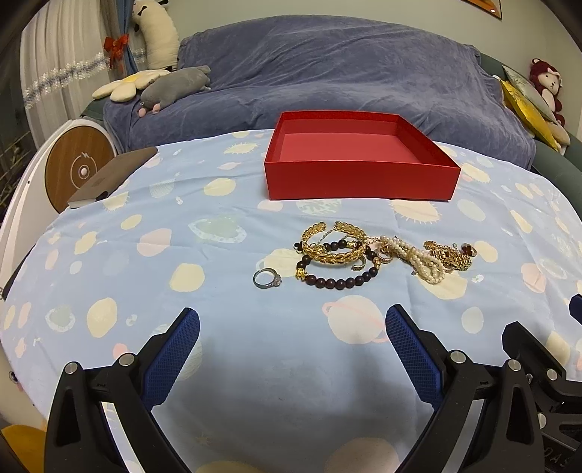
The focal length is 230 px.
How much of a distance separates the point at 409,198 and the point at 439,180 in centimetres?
4.5

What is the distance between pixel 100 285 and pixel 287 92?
92.8 centimetres

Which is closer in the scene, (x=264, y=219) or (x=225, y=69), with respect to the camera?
(x=264, y=219)

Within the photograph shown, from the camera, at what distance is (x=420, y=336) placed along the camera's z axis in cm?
7.7

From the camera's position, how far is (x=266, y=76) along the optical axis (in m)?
1.044

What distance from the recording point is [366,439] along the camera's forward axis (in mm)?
94

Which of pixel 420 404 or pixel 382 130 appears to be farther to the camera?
pixel 382 130

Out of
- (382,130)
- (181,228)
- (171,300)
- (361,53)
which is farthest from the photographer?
(361,53)

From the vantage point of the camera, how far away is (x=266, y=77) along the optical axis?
1043mm

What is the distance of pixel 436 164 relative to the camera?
27.8cm

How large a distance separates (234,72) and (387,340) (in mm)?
1480

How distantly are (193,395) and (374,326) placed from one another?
0.137 m

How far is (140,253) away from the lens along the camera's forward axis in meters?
0.221

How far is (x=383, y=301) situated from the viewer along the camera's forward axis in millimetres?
167

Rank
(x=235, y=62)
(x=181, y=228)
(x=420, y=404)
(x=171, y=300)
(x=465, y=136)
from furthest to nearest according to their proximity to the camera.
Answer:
(x=235, y=62) > (x=465, y=136) > (x=181, y=228) > (x=171, y=300) > (x=420, y=404)

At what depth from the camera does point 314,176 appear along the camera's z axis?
24.8cm

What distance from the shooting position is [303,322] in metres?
0.160

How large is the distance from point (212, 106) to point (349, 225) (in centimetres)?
90.1

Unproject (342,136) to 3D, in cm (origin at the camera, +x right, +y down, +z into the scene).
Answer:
(9.9, -19.4, 41.5)

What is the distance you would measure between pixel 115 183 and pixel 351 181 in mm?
429

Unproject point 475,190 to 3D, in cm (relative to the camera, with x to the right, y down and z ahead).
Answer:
(28.7, -7.5, 27.5)

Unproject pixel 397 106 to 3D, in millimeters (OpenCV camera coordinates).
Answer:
(409, -508, 733)

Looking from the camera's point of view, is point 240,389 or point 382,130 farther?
point 382,130
